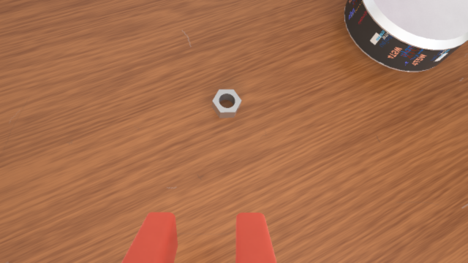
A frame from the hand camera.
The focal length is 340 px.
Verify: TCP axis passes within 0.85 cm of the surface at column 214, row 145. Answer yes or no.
no
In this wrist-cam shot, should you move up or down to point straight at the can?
up
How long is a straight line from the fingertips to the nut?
~12.3 cm
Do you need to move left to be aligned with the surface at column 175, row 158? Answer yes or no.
yes
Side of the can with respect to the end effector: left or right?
right
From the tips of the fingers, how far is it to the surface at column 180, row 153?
~10.2 cm
